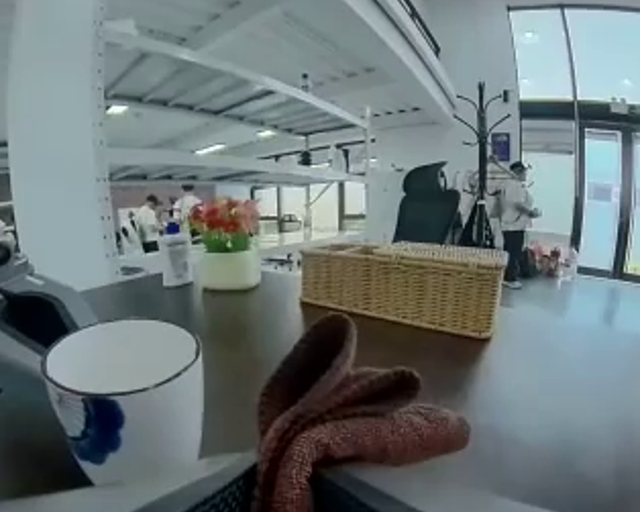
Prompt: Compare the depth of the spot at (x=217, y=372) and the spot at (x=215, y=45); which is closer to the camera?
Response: The spot at (x=217, y=372)

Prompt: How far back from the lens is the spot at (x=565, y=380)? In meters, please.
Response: 0.262 m

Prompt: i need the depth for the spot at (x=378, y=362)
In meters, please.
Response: 0.316 m

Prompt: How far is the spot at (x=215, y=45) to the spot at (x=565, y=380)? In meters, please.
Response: 3.304 m

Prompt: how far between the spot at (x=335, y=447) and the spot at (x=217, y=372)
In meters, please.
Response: 0.241 m

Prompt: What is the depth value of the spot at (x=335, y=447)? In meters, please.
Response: 0.085 m

